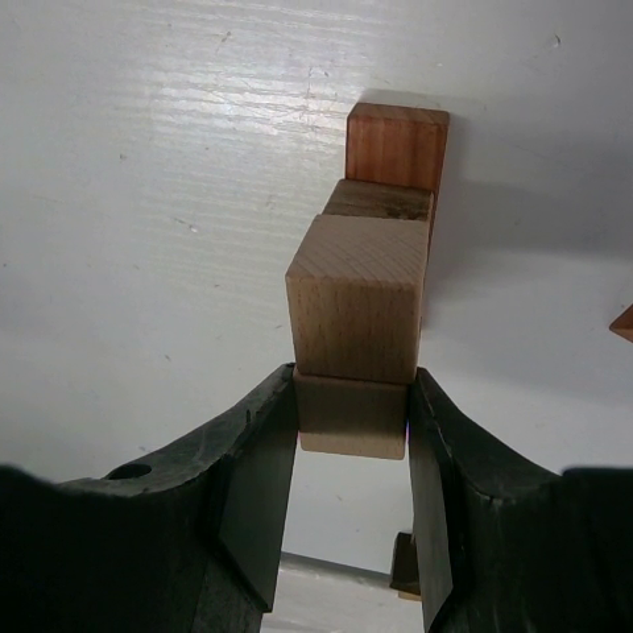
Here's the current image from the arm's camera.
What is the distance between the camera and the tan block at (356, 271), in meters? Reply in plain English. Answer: Close to 0.115m.
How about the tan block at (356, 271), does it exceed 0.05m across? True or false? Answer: False
